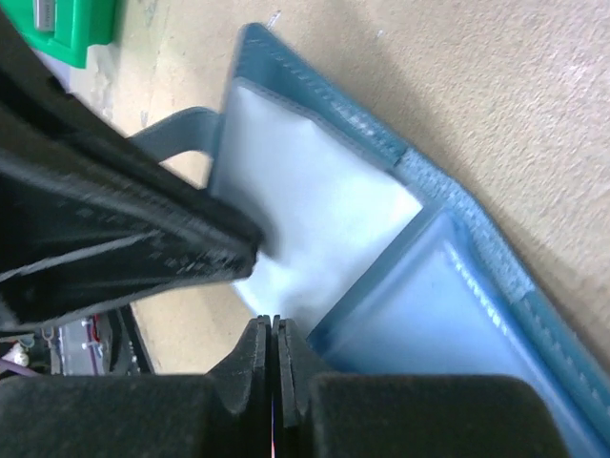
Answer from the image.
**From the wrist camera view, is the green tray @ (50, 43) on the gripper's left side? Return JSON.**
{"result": true}

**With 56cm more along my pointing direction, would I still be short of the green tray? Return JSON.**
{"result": false}

